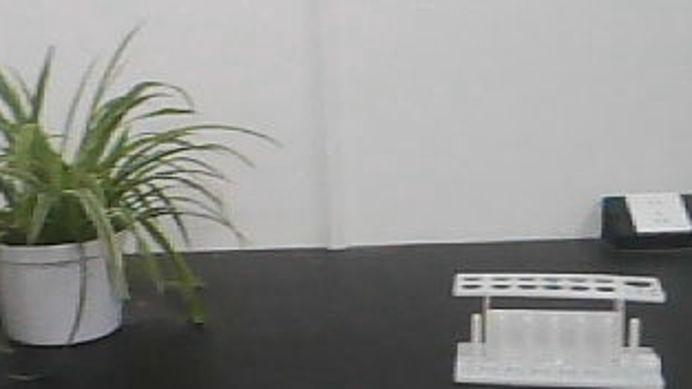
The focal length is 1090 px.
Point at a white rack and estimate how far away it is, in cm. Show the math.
Location: (522, 348)
Edge pixels: (559, 275), (559, 385)
Size in pixels = 385 - 275 = 110 px
Actual size: about 12.0 cm
Distance from the camera = focal length * actual size / size in pixels = 1090 * 12.0 / 110 = 118.9 cm
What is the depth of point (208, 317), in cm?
139.2
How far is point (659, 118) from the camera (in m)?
1.712
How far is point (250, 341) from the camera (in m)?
1.303
